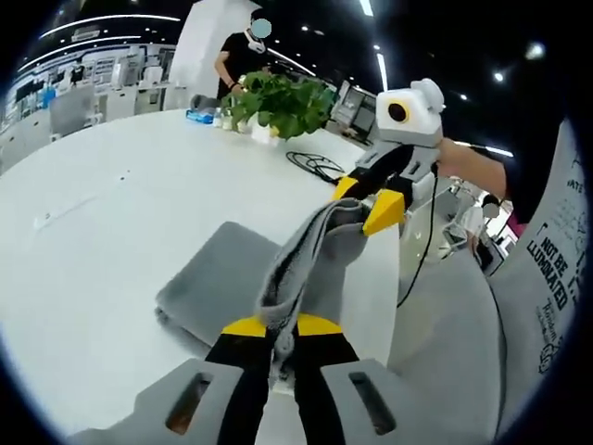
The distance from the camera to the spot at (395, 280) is 363 millimeters.
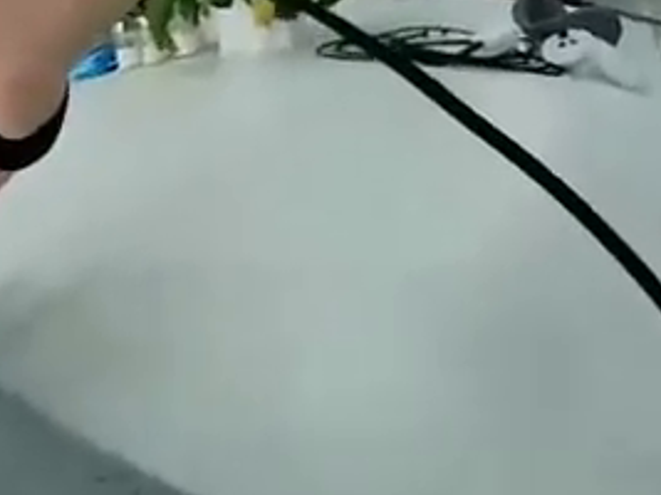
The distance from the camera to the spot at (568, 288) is 213 millimeters.
